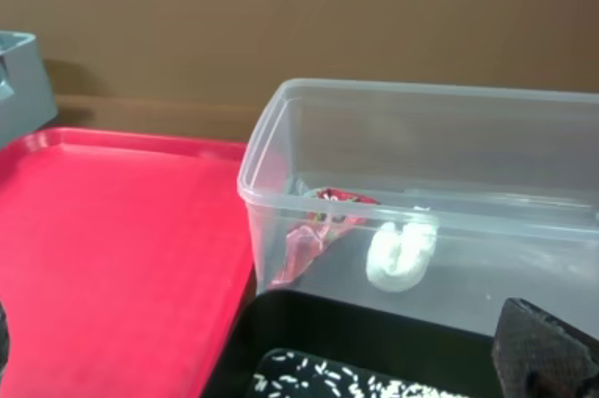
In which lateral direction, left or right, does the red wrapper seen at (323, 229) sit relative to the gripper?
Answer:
right
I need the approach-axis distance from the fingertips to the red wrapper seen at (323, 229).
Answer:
about 16.2 centimetres
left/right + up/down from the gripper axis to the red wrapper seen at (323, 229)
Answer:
right 3.9 centimetres, then down 9.3 centimetres
